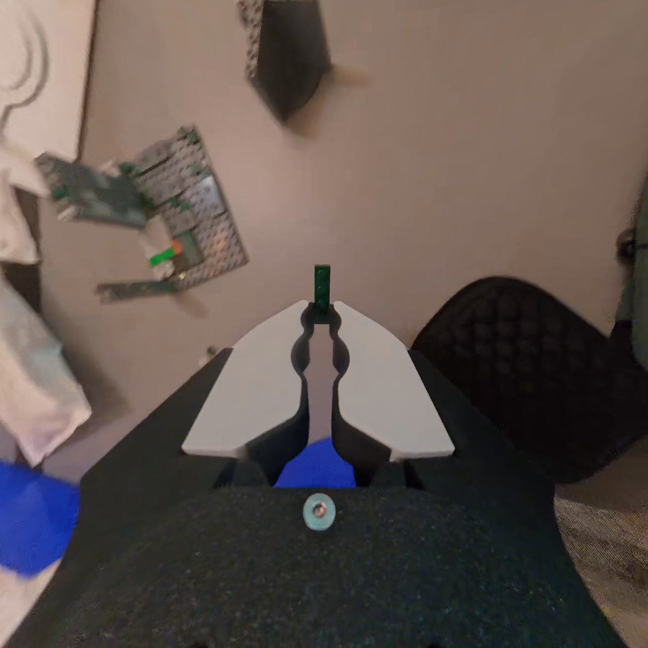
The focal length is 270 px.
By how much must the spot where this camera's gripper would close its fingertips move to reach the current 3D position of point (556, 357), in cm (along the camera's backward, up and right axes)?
(-6.6, -3.5, 18.0)

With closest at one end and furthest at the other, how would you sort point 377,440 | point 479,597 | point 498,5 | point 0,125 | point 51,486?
1. point 479,597
2. point 377,440
3. point 498,5
4. point 0,125
5. point 51,486

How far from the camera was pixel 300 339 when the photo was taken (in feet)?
0.325

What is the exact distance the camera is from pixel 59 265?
0.302 metres

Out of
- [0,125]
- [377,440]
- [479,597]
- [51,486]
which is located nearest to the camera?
[479,597]

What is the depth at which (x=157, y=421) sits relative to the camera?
0.224 ft

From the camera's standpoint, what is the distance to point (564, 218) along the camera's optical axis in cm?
20.8

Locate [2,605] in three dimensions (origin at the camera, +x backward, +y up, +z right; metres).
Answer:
(-0.331, -0.344, -0.392)

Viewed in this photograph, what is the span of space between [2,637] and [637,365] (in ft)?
2.353

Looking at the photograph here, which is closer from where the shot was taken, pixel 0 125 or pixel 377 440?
pixel 377 440

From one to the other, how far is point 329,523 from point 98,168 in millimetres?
371

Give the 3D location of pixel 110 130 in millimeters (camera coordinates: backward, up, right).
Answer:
(-262, 186, -206)

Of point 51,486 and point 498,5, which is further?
point 51,486

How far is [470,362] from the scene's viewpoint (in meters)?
0.223

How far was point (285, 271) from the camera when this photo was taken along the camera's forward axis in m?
0.258

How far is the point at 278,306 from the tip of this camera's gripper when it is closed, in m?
0.129

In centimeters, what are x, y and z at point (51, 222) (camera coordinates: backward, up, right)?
(-29.4, 10.9, -29.4)

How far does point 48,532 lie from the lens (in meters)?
0.298

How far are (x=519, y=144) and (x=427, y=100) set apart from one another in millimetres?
77

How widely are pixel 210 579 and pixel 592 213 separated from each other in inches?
11.77

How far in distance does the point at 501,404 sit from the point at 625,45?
0.864 ft

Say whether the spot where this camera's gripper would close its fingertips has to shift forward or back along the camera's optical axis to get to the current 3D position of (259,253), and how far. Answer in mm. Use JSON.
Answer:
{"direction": "forward", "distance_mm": 115}

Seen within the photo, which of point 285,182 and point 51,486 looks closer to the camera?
point 285,182

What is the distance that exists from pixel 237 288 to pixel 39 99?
264 mm

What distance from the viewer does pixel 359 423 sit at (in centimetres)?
6.9

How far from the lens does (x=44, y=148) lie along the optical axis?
274 mm

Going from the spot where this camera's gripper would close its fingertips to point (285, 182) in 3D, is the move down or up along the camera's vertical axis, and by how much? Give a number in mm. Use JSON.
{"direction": "up", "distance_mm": 116}
